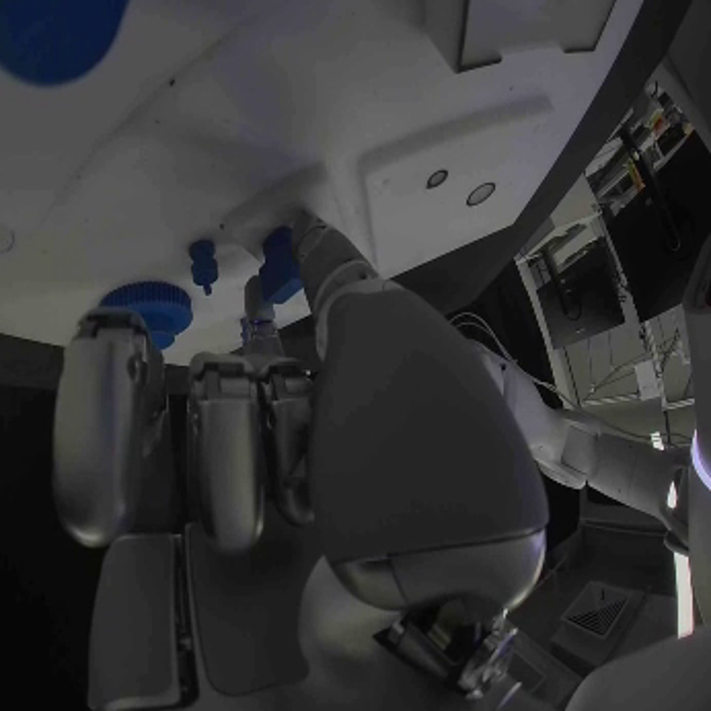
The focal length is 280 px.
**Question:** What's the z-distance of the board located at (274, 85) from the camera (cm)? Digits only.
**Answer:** 6.8

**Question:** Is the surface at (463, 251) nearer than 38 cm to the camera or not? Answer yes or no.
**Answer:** yes

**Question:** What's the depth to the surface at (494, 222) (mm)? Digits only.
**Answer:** 229

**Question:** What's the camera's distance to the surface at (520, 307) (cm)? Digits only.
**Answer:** 120.9

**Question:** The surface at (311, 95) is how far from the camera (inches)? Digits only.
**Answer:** 3.0

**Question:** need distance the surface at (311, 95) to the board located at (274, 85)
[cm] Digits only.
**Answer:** 1.4

